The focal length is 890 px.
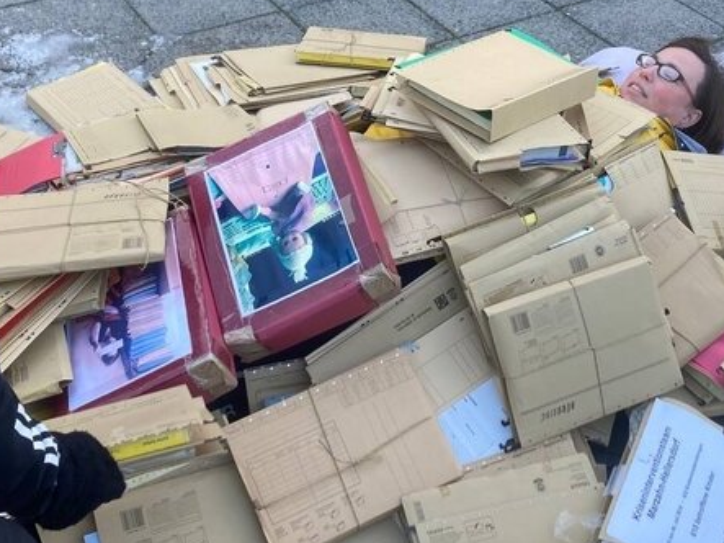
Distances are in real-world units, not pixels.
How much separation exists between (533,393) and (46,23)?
3070 millimetres

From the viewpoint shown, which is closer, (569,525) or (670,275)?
(569,525)

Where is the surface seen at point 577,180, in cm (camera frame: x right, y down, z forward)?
(65, -27, 265)

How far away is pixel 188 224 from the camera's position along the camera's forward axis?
2677 millimetres

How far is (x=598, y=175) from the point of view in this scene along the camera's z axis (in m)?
2.82

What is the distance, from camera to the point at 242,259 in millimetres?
2562

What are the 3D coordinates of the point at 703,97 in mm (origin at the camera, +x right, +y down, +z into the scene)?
(1363, -695, 3486)

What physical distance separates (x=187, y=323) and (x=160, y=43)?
214 centimetres

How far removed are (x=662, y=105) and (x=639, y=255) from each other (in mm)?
1280

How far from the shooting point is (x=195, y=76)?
11.6 feet

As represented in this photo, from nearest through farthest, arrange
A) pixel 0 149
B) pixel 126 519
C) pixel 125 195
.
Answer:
pixel 126 519, pixel 125 195, pixel 0 149

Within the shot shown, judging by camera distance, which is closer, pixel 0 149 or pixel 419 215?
pixel 419 215

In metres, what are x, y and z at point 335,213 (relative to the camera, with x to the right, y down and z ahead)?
(-0.07, -0.16, 2.52)

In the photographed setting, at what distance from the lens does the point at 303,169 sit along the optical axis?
2.64 m

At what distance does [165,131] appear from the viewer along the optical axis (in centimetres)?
298

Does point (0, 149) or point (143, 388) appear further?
point (0, 149)

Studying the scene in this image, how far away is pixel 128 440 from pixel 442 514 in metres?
0.79

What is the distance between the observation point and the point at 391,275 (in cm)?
241

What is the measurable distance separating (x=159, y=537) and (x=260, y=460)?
0.99ft

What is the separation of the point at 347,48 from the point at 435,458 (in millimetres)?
1809

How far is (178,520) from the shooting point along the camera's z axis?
2.25 meters

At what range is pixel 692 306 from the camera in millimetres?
2635

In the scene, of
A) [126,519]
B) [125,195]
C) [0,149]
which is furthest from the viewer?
[0,149]
